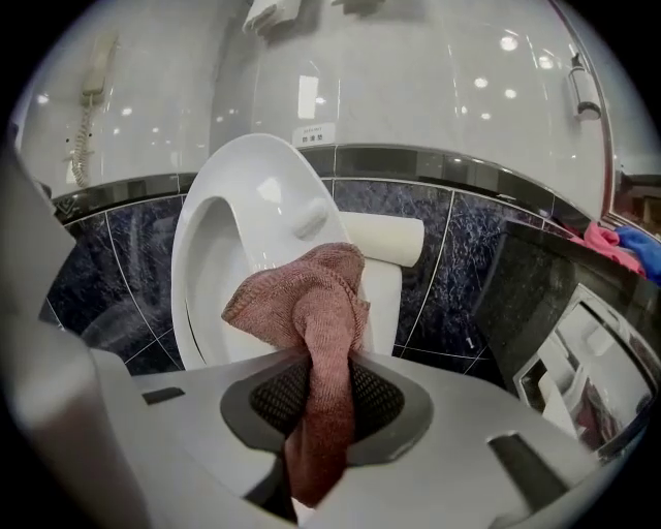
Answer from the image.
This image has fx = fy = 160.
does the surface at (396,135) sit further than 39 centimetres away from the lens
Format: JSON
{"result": false}
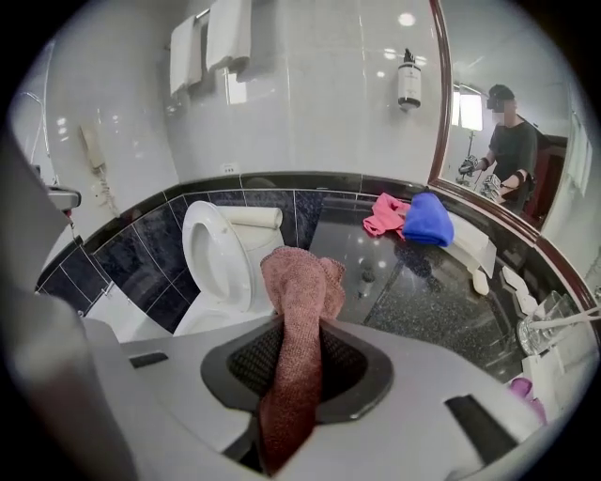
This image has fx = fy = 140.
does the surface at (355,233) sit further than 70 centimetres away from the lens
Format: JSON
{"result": false}
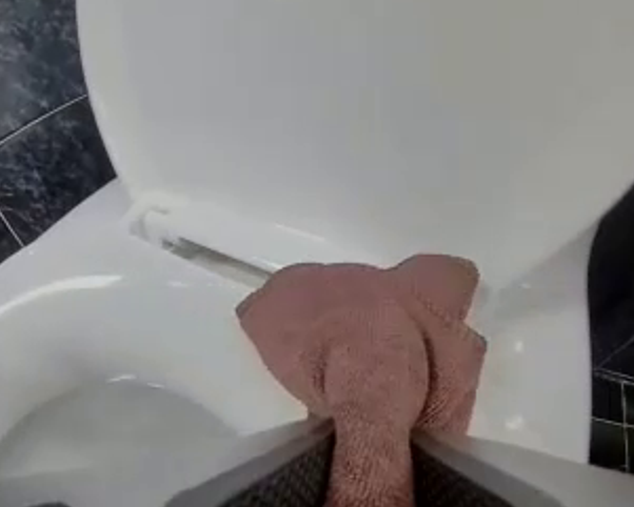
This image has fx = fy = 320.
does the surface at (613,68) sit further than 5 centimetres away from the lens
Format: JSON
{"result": true}
